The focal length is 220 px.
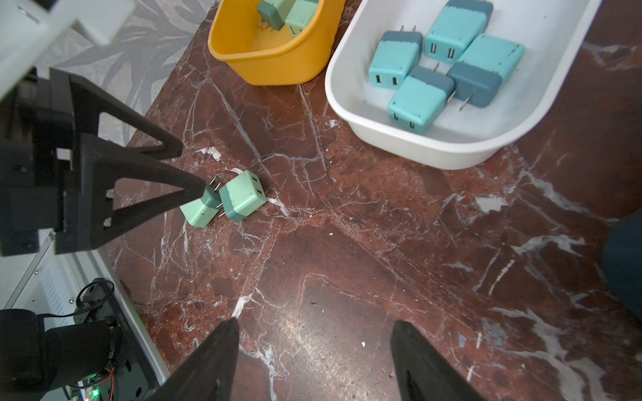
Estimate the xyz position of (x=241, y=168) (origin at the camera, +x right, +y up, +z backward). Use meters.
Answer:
(-0.097, 0.042, -0.307)

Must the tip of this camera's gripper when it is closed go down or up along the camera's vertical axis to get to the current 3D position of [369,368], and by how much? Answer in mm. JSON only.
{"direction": "down", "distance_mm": 84}

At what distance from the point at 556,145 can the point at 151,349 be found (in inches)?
18.71

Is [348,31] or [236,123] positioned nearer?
[348,31]

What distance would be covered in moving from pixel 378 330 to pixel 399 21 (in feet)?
1.01

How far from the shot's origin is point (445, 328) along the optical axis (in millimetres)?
183

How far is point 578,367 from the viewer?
0.496 ft

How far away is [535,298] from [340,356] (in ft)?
0.52

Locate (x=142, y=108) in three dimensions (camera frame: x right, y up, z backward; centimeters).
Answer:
(-36.7, 18.9, -48.5)

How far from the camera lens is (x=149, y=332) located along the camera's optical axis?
0.30 metres

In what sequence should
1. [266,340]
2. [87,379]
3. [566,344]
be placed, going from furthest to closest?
1. [87,379]
2. [266,340]
3. [566,344]

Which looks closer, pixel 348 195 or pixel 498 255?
pixel 498 255

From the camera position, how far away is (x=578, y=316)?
0.16 metres

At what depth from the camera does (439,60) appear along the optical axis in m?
0.23

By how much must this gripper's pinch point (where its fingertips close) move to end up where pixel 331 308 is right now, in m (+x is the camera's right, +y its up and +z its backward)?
(0.017, -0.046, -0.124)

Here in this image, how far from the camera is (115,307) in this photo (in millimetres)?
327

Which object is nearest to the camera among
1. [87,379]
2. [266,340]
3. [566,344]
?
[566,344]

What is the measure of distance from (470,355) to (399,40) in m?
0.27

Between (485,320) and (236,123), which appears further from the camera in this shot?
(236,123)

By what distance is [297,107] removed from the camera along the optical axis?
29.7cm

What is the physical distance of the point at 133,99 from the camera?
0.47 meters

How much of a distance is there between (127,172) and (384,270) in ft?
0.67

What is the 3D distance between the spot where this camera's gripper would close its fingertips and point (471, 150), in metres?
0.14

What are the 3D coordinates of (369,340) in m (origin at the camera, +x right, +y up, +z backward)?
(0.050, -0.115, -0.201)

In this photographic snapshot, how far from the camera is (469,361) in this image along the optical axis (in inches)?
6.79

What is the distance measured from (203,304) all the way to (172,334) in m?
0.06

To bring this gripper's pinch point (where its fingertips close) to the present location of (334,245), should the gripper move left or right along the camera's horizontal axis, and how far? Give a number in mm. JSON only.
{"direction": "right", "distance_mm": 21}
